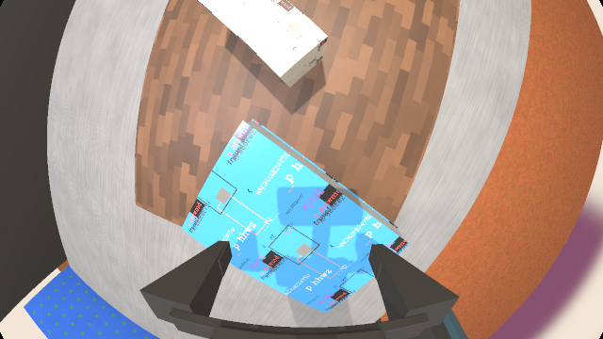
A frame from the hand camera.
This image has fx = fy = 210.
From where the camera stands, is the book at pixel <288, 220> or the box at pixel <273, 34> closer? Tell me briefly. Going with the box.
depth from camera for the spot at <478, 79>
Tell me briefly. Close to 17.7 cm.
Tell me the distance from the viewpoint to the spot at <539, 135>. Tell me briefly. 95.9 cm or so.
